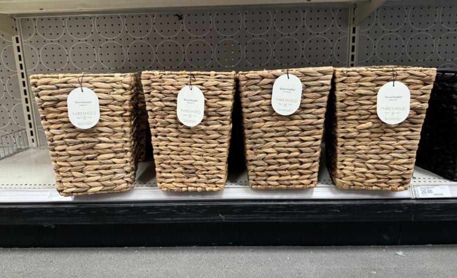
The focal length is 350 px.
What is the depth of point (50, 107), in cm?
82.9
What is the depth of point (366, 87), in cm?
81.7
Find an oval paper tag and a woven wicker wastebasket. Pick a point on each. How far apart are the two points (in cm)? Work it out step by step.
Oval paper tag: at (393, 102), depth ≈ 81.6 cm
Woven wicker wastebasket: at (369, 134), depth ≈ 84.7 cm
Offset in the image plane ≈ 8.5 cm
Depth offset = 84.7 - 81.6 = 3.1 cm
Distance = √(offset in the image plane² + depth offset²) = √(8.5² + 3.1²) = 9.0 cm
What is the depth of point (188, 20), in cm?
118.7
